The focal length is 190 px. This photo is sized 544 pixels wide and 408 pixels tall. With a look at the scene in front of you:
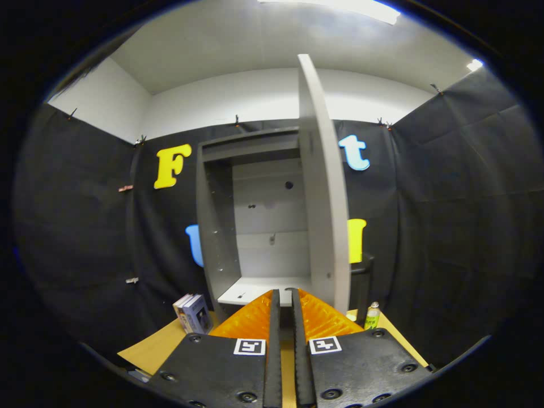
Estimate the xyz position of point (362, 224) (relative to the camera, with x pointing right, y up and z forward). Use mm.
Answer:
(562, -145, 1055)

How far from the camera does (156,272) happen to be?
97.7cm

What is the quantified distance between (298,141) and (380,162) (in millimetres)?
832

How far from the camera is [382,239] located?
1.040 m

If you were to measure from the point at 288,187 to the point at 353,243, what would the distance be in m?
0.602

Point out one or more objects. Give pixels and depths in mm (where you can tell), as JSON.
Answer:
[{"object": "tall grey shoe cabinet", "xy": [256, 226], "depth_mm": 828}, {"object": "small bottle", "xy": [373, 315], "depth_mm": 570}, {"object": "small box", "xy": [193, 313], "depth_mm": 616}, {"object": "wooden table", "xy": [154, 349]}]

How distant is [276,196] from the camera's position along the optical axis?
2.727 ft

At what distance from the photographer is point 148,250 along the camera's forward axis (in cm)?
99.1

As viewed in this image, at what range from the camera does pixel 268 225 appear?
2.688 feet

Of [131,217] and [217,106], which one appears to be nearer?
[131,217]

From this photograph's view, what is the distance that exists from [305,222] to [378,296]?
2.956 ft

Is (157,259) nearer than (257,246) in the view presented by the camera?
No

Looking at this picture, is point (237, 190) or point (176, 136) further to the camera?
point (176, 136)

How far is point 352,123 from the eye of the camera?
1.151 meters

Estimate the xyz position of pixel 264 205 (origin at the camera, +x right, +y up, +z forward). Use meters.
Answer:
(-0.035, -0.010, 0.834)

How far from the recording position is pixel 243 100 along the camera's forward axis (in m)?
1.231

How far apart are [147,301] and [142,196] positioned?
84.7cm

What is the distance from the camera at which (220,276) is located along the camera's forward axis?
623mm
